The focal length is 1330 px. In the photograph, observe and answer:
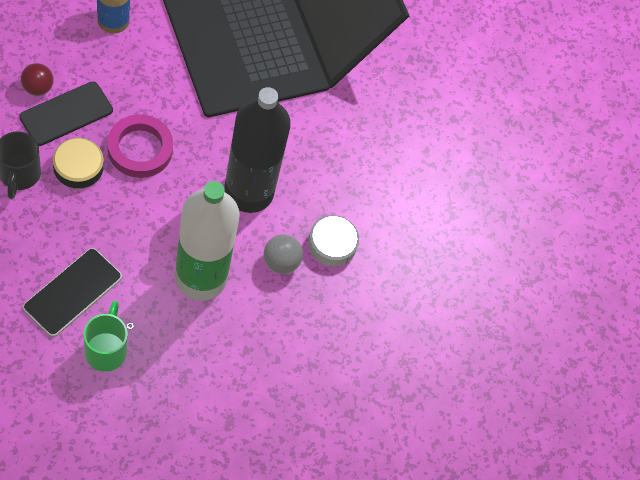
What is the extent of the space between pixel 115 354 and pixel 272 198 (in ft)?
1.350

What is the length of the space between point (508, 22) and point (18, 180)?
98.1cm

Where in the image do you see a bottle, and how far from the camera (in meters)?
(206, 242), 2.008 meters

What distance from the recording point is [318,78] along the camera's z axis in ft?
7.927

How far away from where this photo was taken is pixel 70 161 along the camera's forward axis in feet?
7.365

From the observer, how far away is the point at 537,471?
216.0 centimetres

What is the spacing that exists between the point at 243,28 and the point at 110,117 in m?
0.306

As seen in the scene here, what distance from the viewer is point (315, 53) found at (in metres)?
2.439

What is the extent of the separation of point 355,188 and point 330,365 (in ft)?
1.109

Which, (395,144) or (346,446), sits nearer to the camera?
(346,446)

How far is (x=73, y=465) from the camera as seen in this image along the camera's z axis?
80.93 inches

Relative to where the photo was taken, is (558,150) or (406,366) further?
(558,150)

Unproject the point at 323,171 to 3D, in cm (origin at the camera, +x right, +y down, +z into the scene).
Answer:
(0.6, -12.1, 234.7)

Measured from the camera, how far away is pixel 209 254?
2.046 m

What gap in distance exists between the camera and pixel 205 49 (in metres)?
2.409

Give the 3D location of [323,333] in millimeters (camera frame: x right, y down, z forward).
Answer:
(6, 156, 2212)

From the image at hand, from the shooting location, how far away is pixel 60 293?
216.7cm

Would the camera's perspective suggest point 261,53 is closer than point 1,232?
No
